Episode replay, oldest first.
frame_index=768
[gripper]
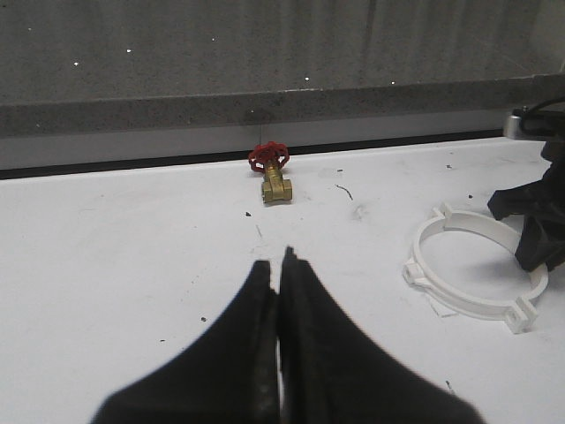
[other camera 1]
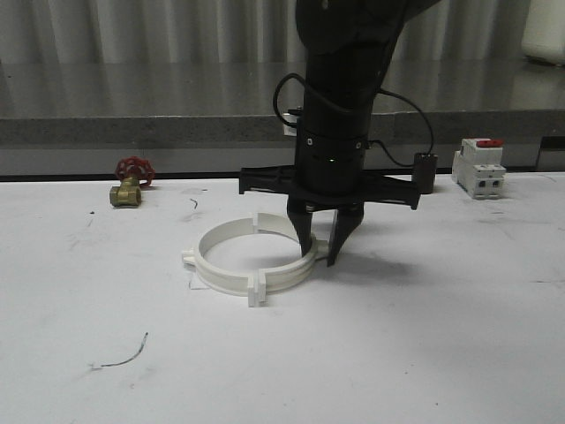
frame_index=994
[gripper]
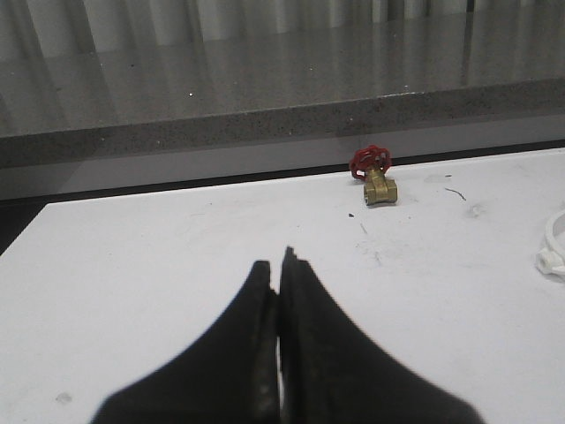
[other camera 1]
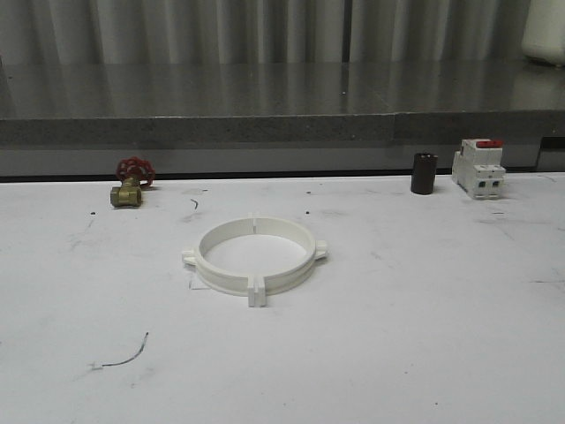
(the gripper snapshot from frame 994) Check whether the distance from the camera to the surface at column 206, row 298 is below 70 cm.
yep
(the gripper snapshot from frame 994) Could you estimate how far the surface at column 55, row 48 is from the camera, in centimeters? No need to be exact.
110 cm
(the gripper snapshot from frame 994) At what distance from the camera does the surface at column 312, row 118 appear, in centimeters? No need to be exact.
54 cm
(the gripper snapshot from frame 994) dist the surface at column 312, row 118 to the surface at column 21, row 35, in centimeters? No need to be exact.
92 cm
